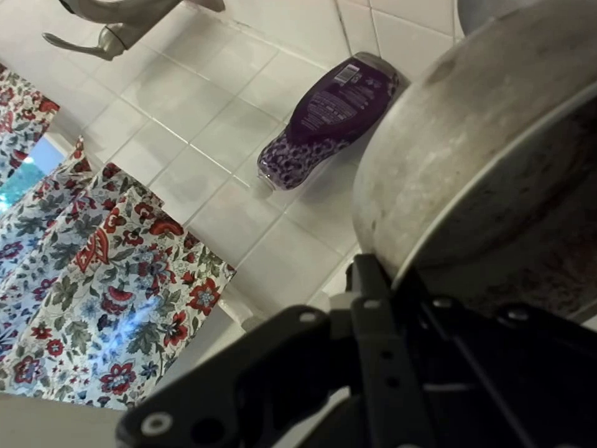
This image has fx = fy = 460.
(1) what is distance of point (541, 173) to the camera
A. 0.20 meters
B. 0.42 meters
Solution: A
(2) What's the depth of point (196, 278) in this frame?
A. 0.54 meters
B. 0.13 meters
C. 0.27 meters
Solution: A
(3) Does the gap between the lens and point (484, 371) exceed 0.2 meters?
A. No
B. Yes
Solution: A
